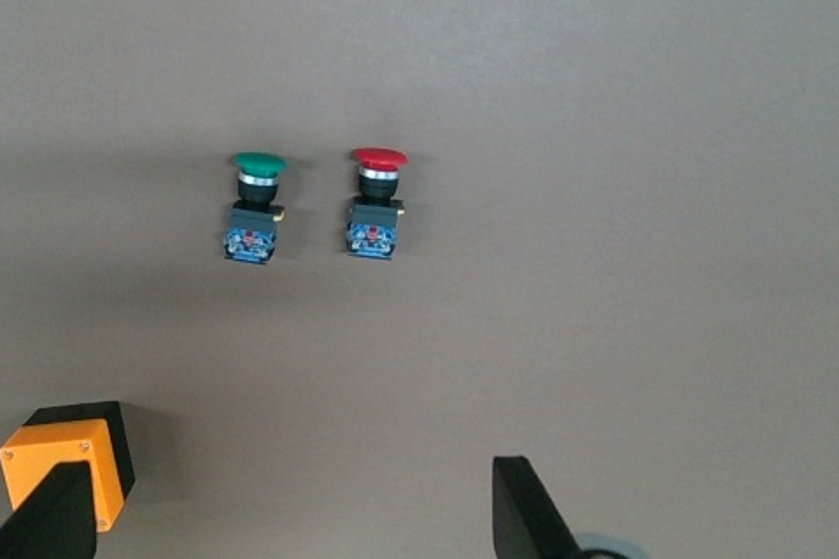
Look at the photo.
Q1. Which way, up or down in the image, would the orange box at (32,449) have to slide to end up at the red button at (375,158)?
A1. Up

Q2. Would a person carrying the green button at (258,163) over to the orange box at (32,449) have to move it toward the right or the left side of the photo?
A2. Left

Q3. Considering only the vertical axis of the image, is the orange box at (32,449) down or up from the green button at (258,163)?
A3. Down

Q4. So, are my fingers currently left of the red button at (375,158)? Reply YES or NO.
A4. YES

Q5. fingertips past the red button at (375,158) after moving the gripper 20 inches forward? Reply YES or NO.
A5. YES

